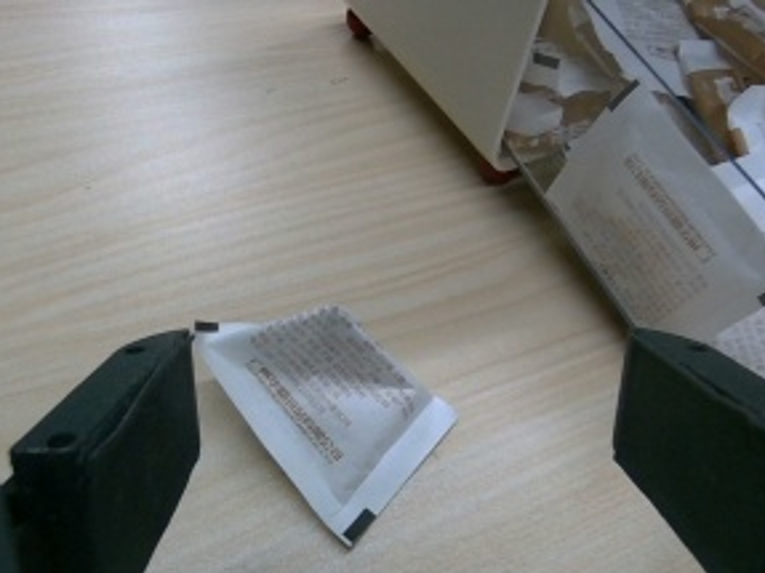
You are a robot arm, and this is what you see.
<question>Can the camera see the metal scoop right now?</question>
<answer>No</answer>
